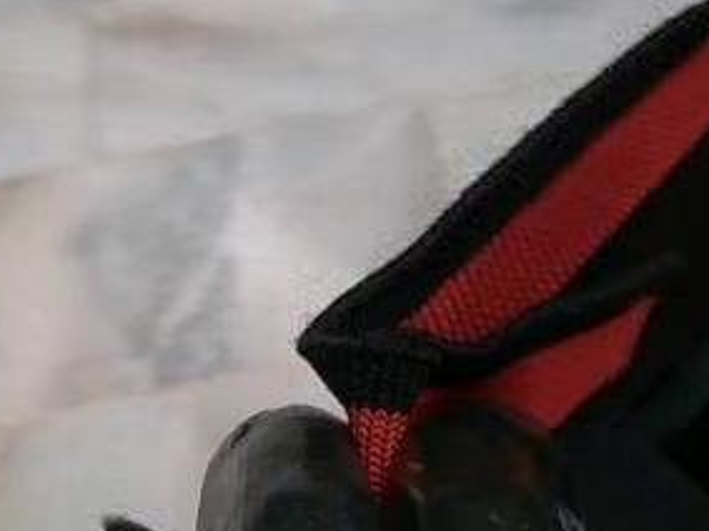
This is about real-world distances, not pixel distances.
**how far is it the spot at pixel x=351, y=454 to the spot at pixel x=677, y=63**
5.6 centimeters.

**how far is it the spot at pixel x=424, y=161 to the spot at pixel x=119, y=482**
38.7 centimeters.

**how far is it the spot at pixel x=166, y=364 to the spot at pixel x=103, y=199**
17.6 centimeters.

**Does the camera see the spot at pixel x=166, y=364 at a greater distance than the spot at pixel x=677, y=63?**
Yes.

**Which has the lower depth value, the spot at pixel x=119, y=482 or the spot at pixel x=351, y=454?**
The spot at pixel x=351, y=454.

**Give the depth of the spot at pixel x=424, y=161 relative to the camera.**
92.7 centimeters.

